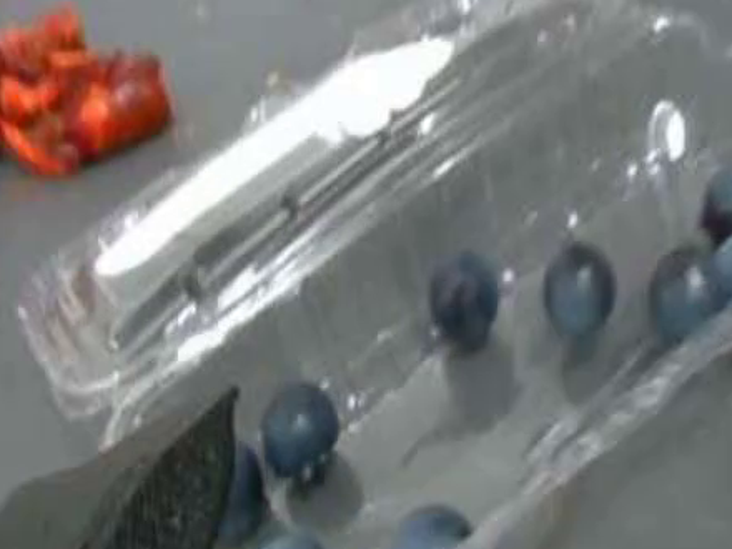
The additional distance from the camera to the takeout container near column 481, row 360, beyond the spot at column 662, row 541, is 52mm.
